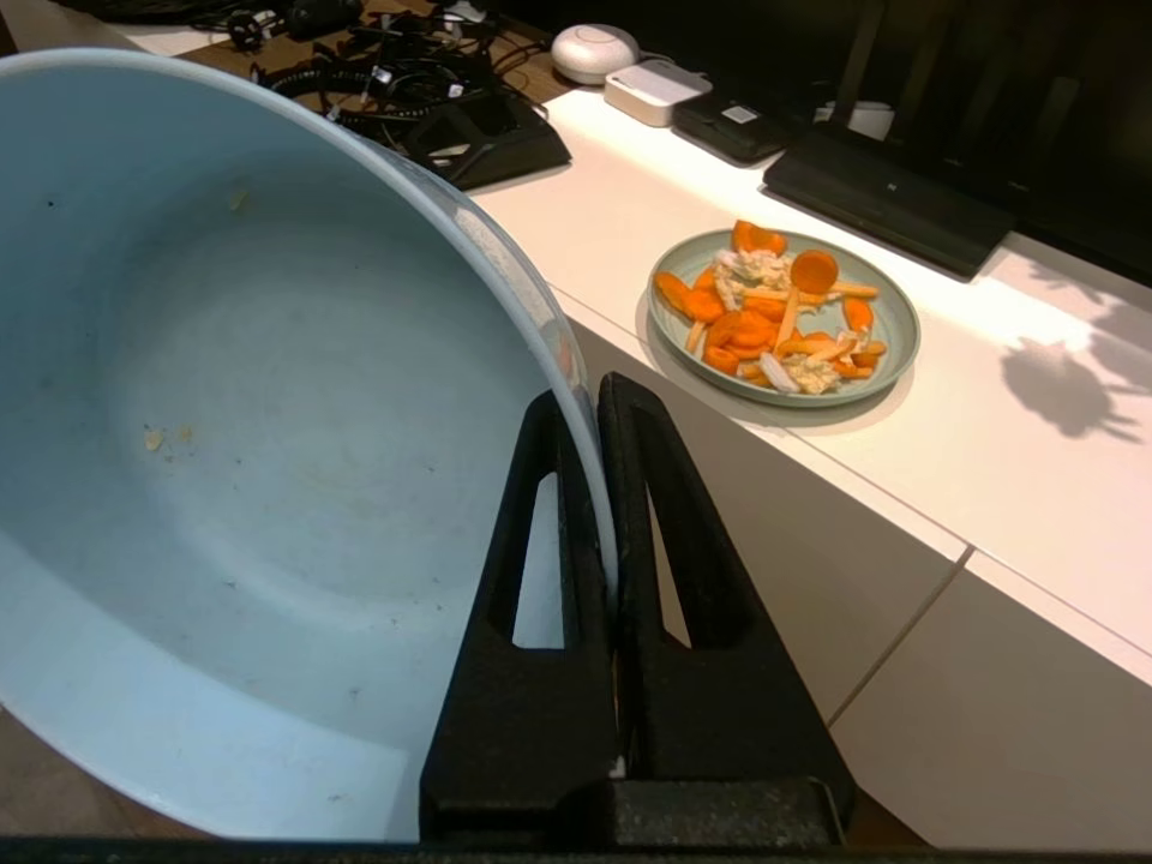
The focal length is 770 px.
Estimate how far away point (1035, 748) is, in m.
0.487
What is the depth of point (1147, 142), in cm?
61.5
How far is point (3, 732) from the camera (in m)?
0.777
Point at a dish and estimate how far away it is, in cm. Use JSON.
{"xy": [813, 355], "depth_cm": 53.3}
